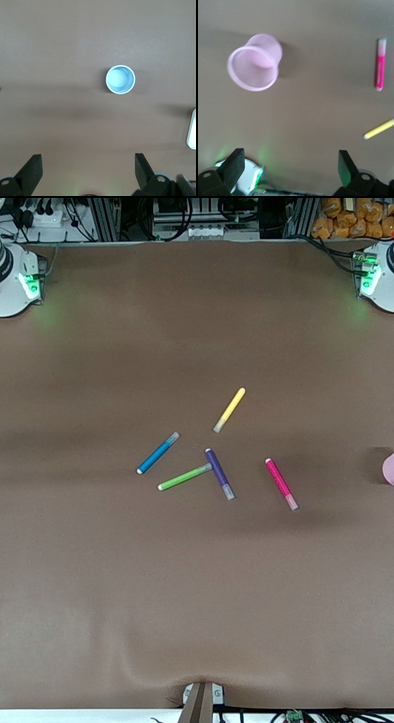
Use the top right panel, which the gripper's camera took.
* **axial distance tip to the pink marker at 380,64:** 22.4 cm
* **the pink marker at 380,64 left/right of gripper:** right
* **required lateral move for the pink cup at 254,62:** left
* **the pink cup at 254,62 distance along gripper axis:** 22.6 cm
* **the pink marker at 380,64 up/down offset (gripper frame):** 12.6 cm up
